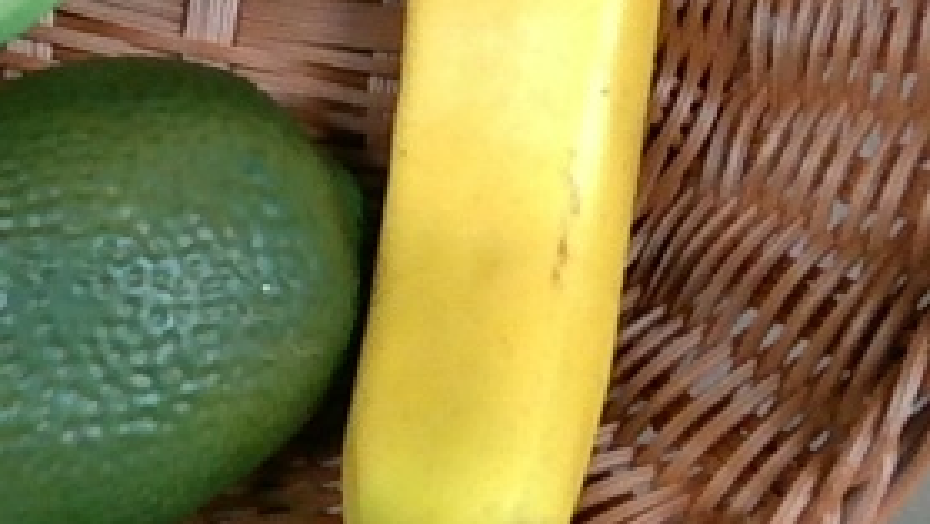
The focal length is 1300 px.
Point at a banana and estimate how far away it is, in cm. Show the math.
Location: (508, 55)
Opposite edges: (403, 55), (652, 79)
Size in the image = √((652 - 403)² + (79 - 55)²) = 250 px
Actual size ≈ 3.6 cm
Depth = focal length · actual size / size in the image = 1300 · 3.6 / 250 = 18.7 cm
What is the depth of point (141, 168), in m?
0.16
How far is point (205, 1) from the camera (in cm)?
21.6
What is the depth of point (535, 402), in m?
0.17
